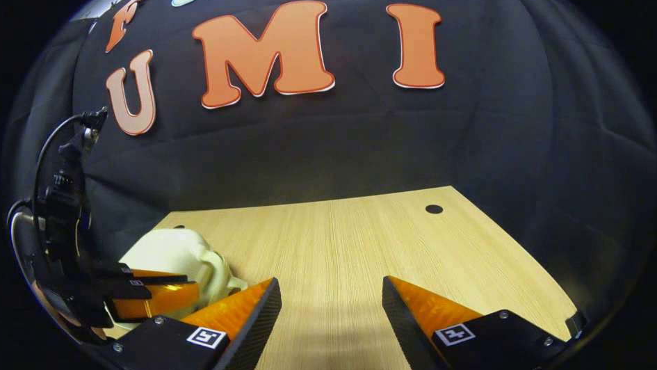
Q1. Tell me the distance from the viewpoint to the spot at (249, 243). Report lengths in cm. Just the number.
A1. 54.5

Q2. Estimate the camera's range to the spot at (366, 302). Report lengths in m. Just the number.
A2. 0.343

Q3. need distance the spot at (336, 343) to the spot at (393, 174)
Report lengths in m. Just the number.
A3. 0.535

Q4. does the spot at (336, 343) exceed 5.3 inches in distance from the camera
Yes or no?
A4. yes

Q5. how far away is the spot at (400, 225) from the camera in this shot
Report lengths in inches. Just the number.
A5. 21.6

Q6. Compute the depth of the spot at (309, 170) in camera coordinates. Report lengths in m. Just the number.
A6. 0.639

